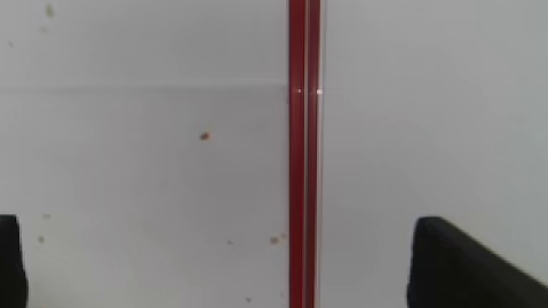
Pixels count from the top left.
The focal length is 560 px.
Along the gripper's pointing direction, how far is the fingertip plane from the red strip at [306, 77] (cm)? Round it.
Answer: 9
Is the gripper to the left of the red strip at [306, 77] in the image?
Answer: yes
